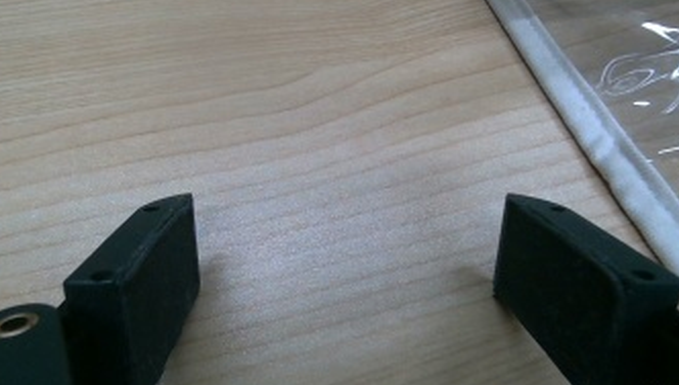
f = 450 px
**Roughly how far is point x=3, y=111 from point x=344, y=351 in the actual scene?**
13.6 centimeters

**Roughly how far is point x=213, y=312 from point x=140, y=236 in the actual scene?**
5.3 centimeters

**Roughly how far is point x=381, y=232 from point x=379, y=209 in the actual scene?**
0.8 centimeters

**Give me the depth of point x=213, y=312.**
12.2 centimeters

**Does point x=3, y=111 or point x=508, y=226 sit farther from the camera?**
point x=3, y=111

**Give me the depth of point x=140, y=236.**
7.6 centimeters

